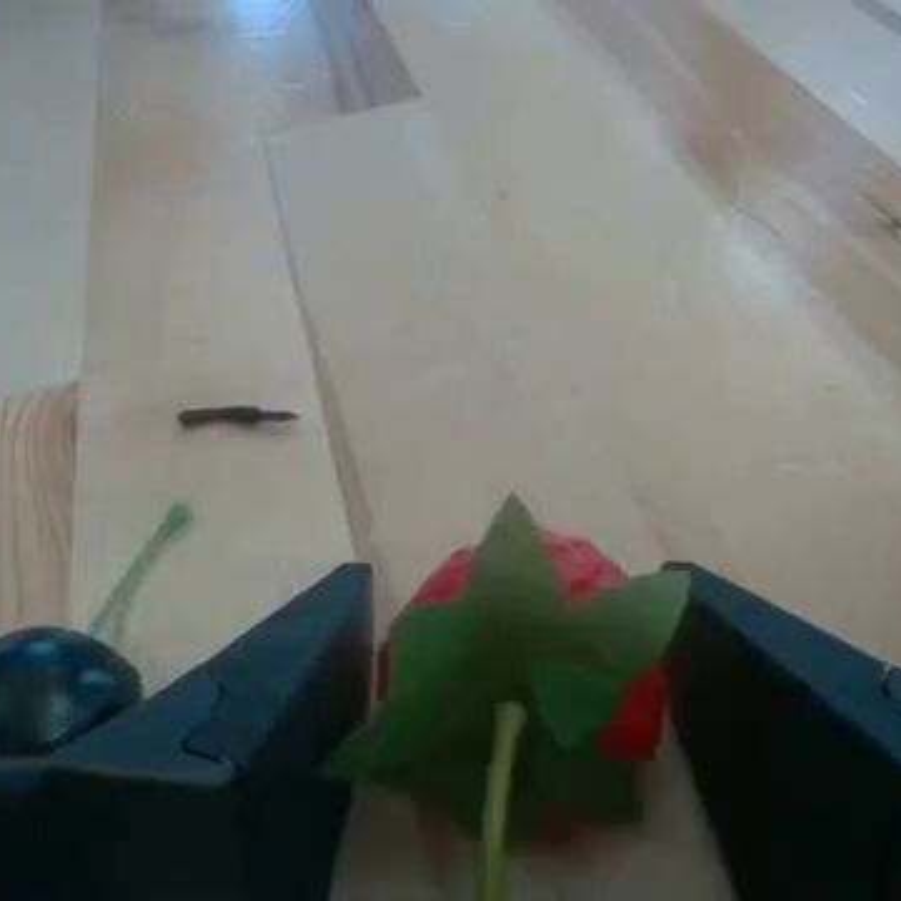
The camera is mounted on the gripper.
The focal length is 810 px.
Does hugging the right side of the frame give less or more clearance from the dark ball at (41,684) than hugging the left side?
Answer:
more
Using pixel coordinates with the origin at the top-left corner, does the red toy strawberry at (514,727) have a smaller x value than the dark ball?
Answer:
no
